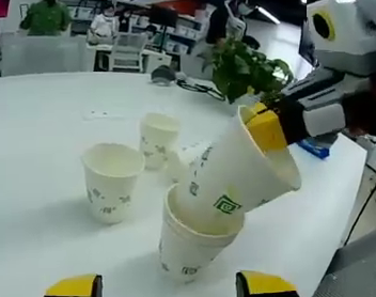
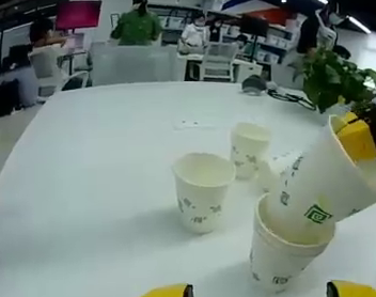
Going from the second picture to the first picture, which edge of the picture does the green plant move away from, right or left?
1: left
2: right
2

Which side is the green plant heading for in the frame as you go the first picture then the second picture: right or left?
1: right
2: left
1

